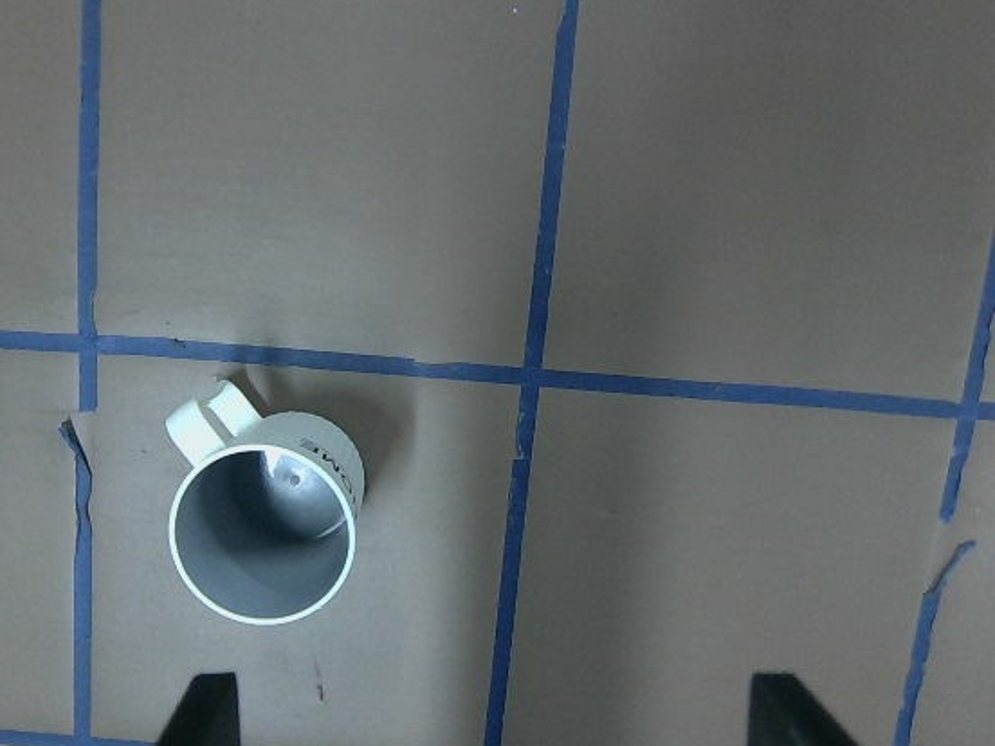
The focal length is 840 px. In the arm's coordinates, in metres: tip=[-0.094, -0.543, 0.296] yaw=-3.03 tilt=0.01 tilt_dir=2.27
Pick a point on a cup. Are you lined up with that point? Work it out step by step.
Cup: pixel (267, 503)
Going straight down, the gripper lands at: (446, 432)
Gap right in the picture ≈ -0.100 m
Gap up in the picture ≈ -0.038 m
Picture right, in the arm's axes = (cos(yaw), sin(yaw)) = (cos(-3.03), sin(-3.03)) = (-0.994, -0.111)
Picture up, in the arm's axes = (-sin(yaw), cos(yaw)) = (0.111, -0.994)
Move = gap right · picture right + gap up · picture up = -0.100 · (-0.994, -0.111) + (-0.038) · (0.111, -0.994) = (0.095, 0.049) m
Target = tip + move = (-0.094, -0.543) + (0.095, 0.049) = (0.001, -0.494) m
Length of the move = √(0.095² + 0.049²) = 0.107 m
Lined up (within 0.02 m)? 0.107 ≥ 0.02, so no
